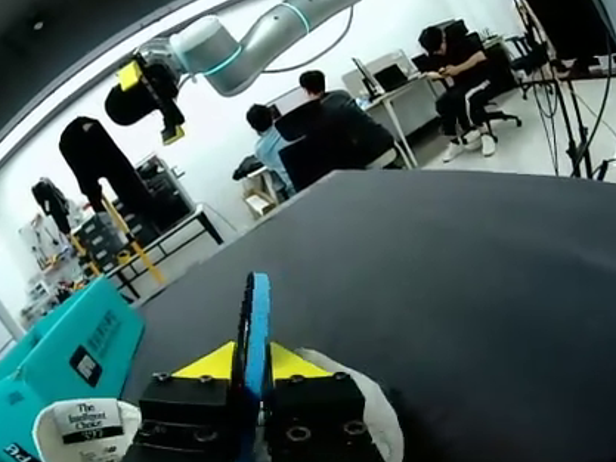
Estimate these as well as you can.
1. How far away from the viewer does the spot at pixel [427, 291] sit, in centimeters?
30.0 centimeters.
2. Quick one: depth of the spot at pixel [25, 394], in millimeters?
215 millimeters.
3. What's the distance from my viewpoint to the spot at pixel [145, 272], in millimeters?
2922 millimeters.
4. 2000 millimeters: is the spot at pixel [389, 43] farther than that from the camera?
Yes.
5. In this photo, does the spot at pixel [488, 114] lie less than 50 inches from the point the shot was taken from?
No.
